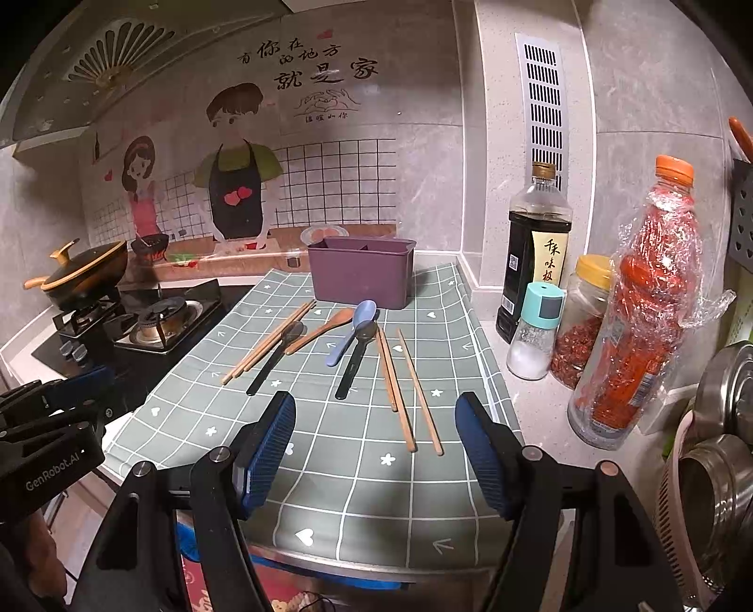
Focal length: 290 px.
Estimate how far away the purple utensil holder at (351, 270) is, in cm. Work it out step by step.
True size ≈ 18.9 cm
Edge pixels: (310, 265), (412, 275)
Size in the image = sqrt((412 - 310)^2 + (275 - 265)^2) = 102 px
Depth = focal length * true size / size in the image = 290 * 18.9 / 102 = 53.7 cm
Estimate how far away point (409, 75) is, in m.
0.44
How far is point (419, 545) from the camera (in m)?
0.16
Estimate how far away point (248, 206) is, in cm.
63.0
